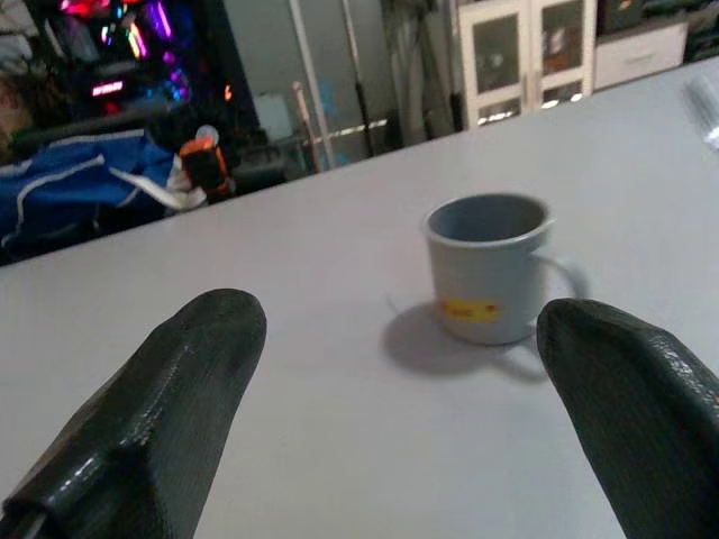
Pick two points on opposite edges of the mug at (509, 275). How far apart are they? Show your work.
Real size ≈ 9.9 cm
Endpoints: (496, 194), (520, 339)
Size in pixels = √((520 - 496)² + (339 - 194)²) = 147 px
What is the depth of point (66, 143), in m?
0.754
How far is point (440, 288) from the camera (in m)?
0.287
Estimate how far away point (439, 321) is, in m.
0.332
